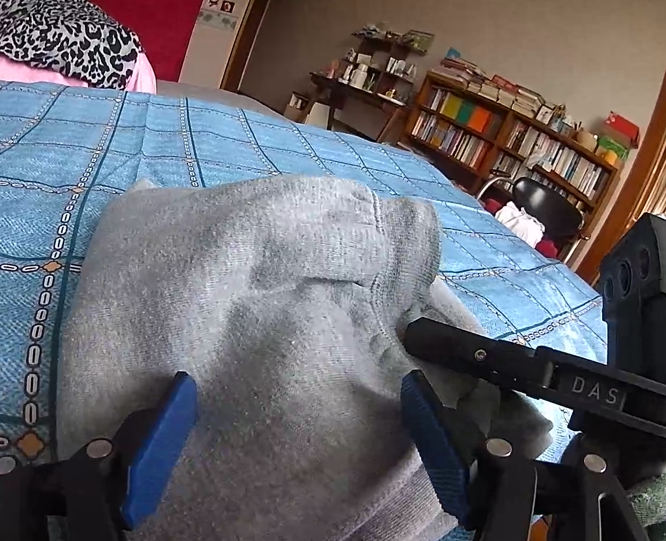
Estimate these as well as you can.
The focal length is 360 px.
So how far away from us is the surface at (254, 404) in this picture?
A) 5.6 centimeters
B) 11.5 centimeters
C) 2.8 centimeters
D) 1.4 centimeters
B) 11.5 centimeters

So how far away from us is the surface at (600, 256) in this picture?
A) 187.8 centimeters
B) 52.8 centimeters
C) 354.3 centimeters
D) 99.6 centimeters
A) 187.8 centimeters

So how far away from us is the surface at (313, 290) in this picture?
A) 11.2 centimeters
B) 16.4 centimeters
B) 16.4 centimeters

So how far away from us is the surface at (155, 355) in this picture?
A) 17.4 centimeters
B) 11.7 centimeters
B) 11.7 centimeters

So how far away from us is the surface at (356, 152) in this picture?
A) 39.3 centimeters
B) 82.4 centimeters
B) 82.4 centimeters

So how far away from us is the surface at (129, 318) in this picture?
A) 7.6 centimeters
B) 2.9 centimeters
C) 12.4 centimeters
D) 4.7 centimeters
C) 12.4 centimeters

